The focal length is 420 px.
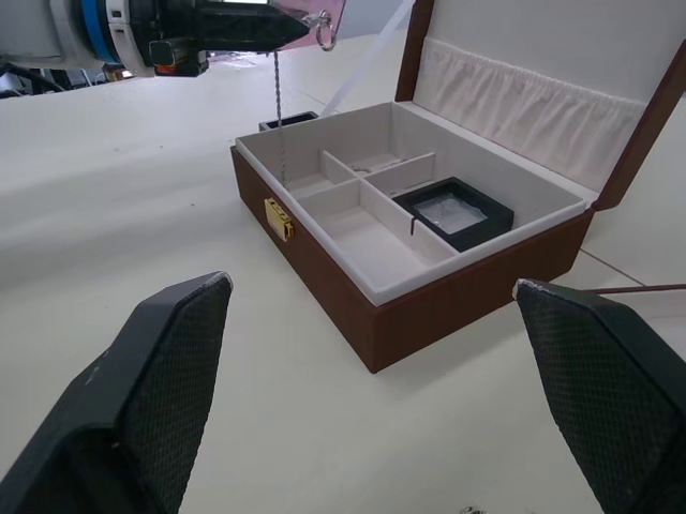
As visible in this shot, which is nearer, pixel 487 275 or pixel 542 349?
pixel 542 349

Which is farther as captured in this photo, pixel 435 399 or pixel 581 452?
pixel 435 399

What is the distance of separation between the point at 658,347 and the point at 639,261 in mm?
286

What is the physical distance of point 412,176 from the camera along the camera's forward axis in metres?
0.37

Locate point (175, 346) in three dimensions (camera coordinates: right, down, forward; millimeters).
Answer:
(-28, 15, 69)

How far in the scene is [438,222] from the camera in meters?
0.32

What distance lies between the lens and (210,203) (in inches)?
14.91

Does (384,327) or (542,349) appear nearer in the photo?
(542,349)

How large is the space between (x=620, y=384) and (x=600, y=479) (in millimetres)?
19

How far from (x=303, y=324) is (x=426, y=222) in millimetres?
115

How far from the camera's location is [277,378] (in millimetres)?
235

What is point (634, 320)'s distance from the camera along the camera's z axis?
70 mm

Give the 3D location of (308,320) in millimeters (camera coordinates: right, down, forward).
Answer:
(-22, 43, 268)

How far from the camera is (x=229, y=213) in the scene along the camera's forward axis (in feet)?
1.20

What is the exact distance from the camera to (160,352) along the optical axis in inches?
2.54

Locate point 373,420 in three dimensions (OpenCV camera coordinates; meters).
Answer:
(0.016, 0.085, 0.214)

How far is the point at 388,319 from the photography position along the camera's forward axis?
21.3 centimetres

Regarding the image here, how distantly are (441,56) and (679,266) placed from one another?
0.833 ft

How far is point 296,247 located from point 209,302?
0.19 m

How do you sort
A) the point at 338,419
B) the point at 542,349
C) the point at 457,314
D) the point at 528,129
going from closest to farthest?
the point at 542,349 < the point at 338,419 < the point at 457,314 < the point at 528,129

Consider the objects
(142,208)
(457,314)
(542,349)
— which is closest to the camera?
(542,349)

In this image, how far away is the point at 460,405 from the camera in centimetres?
21.8

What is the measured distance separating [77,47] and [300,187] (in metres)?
0.19
